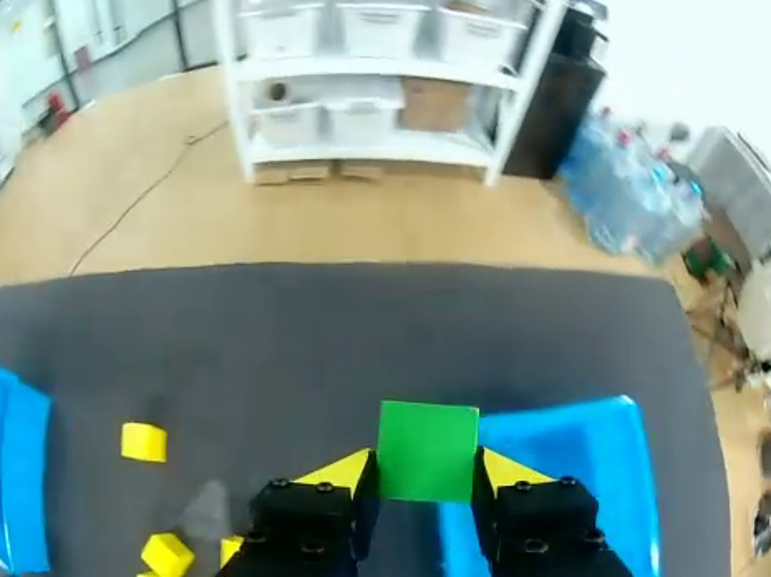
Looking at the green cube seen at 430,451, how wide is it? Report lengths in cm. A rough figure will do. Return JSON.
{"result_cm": 3}
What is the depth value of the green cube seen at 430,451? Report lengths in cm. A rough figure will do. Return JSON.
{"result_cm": 12}
